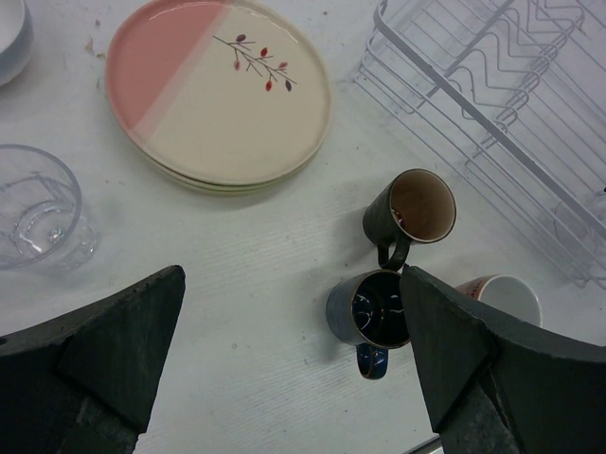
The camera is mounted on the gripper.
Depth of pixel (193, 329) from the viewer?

0.324 metres

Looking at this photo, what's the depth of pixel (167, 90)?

0.327 metres

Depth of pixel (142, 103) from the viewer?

0.315 metres

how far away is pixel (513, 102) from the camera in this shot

0.504 metres

